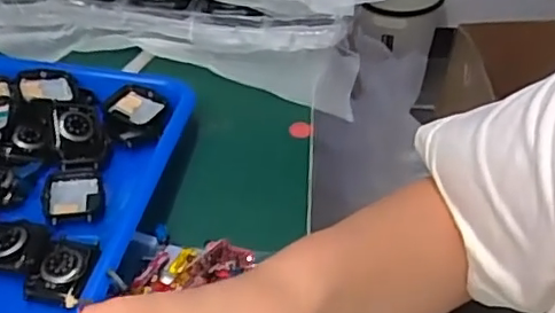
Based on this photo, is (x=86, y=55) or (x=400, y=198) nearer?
(x=400, y=198)

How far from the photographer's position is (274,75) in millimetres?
508

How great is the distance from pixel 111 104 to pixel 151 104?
29 millimetres

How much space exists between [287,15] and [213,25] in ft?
0.195

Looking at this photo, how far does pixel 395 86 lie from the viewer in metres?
0.951

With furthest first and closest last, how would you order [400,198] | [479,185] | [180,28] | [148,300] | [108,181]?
1. [180,28]
2. [108,181]
3. [400,198]
4. [479,185]
5. [148,300]

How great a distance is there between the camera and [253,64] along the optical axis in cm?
51.3

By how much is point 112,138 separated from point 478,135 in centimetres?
24.7

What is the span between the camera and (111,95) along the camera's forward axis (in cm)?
48.3

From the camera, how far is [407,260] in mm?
331

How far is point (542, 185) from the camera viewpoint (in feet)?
0.968

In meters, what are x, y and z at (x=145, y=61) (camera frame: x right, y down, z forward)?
(-0.107, -0.077, 0.527)

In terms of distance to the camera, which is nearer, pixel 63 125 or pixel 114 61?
pixel 63 125

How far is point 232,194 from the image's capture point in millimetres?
474

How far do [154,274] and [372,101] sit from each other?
559 mm

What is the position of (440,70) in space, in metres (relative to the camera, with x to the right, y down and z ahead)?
(0.339, -0.179, 1.381)

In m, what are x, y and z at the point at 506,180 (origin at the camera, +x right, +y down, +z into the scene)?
(0.110, 0.012, 0.320)

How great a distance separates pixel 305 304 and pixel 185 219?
220 mm

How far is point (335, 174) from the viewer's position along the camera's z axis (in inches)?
32.88

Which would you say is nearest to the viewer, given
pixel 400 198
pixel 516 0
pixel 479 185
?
pixel 479 185

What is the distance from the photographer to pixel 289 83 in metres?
0.509

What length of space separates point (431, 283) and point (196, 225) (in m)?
0.178

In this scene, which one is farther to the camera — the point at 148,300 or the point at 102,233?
the point at 102,233
